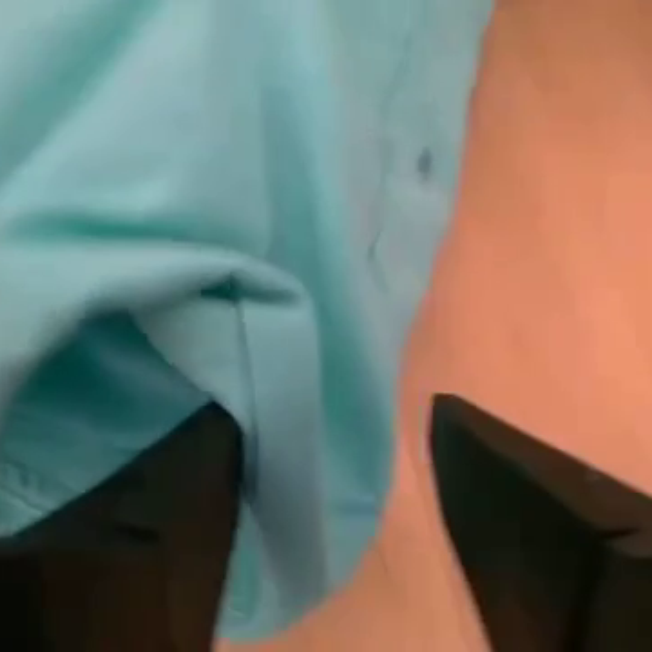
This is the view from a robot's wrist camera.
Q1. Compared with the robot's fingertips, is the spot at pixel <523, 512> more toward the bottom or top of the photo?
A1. bottom

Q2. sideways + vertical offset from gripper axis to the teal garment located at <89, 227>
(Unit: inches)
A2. 1.9 left and 1.4 up

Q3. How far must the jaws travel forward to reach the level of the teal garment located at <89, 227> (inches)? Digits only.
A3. 0.5

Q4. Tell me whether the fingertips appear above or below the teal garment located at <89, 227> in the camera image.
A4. below

